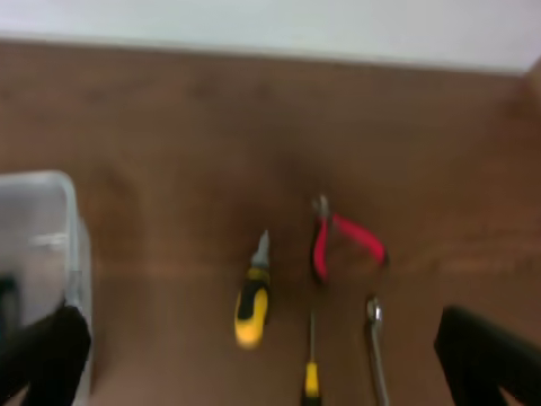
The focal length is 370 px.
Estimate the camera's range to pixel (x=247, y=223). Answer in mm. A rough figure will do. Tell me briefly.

Estimated at 410 mm.

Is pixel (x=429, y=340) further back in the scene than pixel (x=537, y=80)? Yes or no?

no

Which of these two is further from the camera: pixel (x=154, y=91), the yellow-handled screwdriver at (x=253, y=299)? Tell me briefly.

That's pixel (x=154, y=91).

